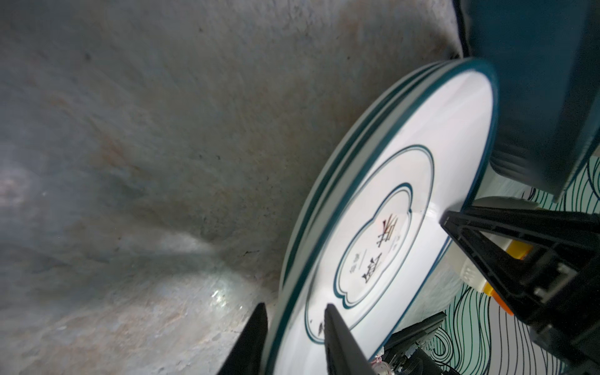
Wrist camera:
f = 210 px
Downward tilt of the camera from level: 47°
